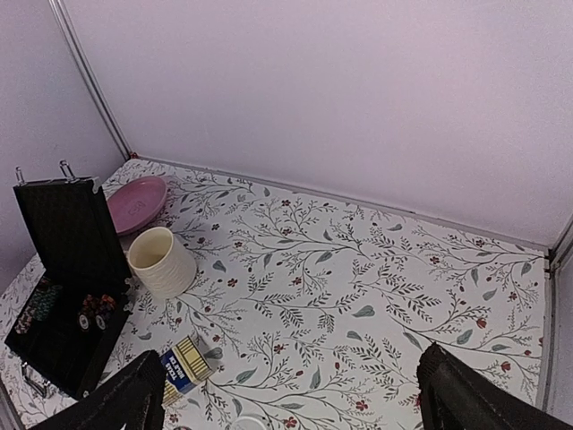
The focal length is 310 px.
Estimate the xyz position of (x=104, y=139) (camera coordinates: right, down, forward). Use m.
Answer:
(-0.600, -0.241, 0.859)

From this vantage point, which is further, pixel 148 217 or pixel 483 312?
pixel 148 217

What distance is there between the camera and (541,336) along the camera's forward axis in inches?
12.02

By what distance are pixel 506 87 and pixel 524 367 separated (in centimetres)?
37.2

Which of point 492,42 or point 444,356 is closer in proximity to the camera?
point 444,356

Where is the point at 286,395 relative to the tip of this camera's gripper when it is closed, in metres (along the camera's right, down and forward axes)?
(-0.003, 0.182, 0.252)

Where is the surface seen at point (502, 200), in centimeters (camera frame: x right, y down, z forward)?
(35.2, -2.1, 41.4)

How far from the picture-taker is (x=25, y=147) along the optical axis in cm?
62.3

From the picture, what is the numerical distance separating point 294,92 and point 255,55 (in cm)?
9.4

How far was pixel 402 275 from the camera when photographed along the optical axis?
17.18 inches

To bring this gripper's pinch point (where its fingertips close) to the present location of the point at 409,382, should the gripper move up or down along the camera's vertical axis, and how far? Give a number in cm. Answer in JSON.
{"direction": "down", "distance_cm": 16.2}

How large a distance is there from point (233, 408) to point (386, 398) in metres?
0.197

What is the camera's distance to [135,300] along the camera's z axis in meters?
0.495

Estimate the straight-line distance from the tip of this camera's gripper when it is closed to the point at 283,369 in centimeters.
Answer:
31.9

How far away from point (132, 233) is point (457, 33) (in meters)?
0.707

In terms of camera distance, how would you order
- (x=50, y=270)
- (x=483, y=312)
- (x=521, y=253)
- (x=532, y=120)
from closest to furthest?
(x=532, y=120), (x=483, y=312), (x=521, y=253), (x=50, y=270)

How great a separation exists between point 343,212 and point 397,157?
0.144 metres

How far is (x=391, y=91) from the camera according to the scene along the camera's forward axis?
0.401m

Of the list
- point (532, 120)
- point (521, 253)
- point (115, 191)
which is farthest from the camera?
point (115, 191)

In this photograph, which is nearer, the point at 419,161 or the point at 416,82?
the point at 416,82

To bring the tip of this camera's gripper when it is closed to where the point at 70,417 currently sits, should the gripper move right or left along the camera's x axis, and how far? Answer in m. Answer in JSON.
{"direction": "left", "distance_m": 0.054}

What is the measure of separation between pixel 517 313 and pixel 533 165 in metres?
0.218

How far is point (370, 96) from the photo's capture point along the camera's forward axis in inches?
16.72

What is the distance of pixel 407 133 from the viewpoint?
0.435 meters

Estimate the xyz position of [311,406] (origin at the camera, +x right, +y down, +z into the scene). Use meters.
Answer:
(0.029, 0.241, 0.329)

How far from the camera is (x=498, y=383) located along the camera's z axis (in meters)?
0.285

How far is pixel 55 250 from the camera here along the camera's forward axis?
0.516m
